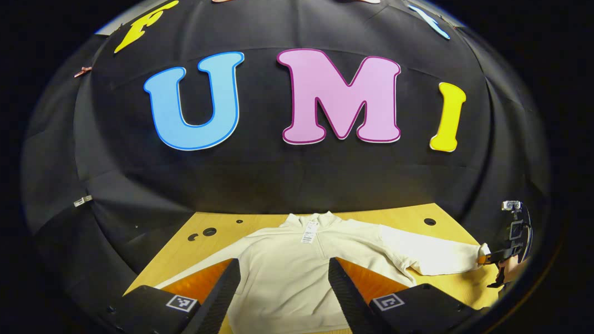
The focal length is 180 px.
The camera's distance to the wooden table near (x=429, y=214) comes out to 54 centimetres.
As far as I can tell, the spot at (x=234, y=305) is 25 centimetres from the camera.
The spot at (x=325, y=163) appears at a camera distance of 51 centimetres.
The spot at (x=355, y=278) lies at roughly 10 centimetres from the camera.
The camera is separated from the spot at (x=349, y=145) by 47 centimetres.
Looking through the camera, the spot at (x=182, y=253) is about 41 centimetres away.
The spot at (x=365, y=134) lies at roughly 45 centimetres from the camera.
